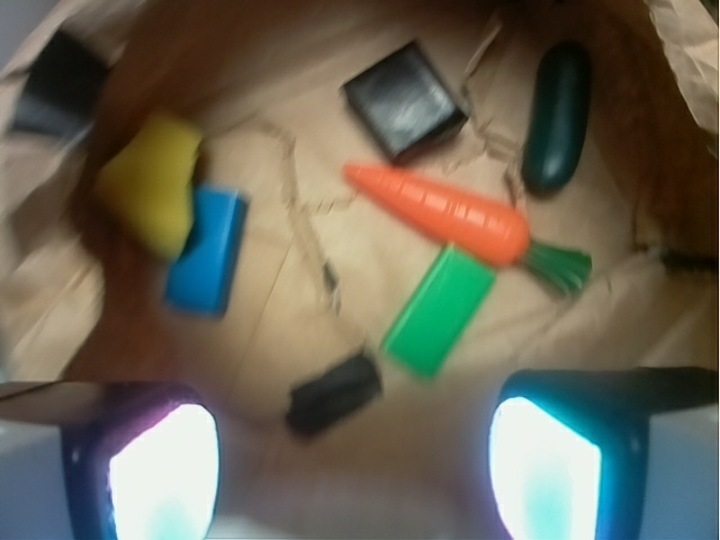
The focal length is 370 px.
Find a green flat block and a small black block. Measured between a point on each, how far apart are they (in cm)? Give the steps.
Green flat block: at (440, 312), depth ≈ 18.8 cm
Small black block: at (333, 393), depth ≈ 19.9 cm
Gap in the image plane ≈ 7.0 cm
Depth gap = 19.9 - 18.8 = 1.1 cm
Distance = √(gap in the image plane² + depth gap²) = √(7.0² + 1.1²) = 7.1 cm
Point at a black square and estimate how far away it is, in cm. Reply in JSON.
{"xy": [404, 98], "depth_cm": 18.1}
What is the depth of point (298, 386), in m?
0.201
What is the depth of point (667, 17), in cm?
9.5
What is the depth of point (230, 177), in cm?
20.7
